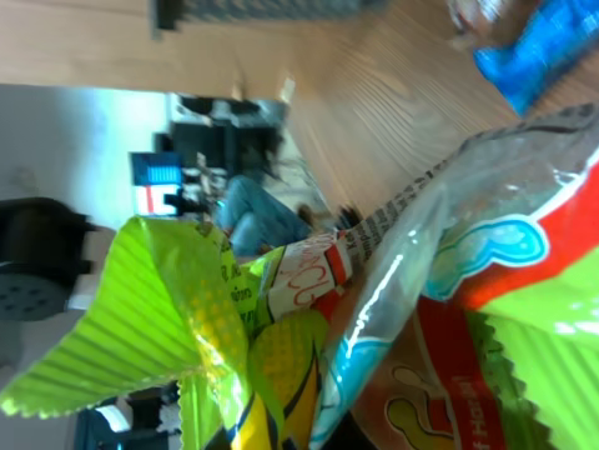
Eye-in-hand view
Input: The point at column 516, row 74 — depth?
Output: 0.283 metres
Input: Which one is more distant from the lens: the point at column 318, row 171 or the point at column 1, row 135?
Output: the point at column 1, row 135
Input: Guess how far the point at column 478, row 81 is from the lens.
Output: 0.362 metres
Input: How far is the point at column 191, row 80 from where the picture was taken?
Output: 0.808 metres
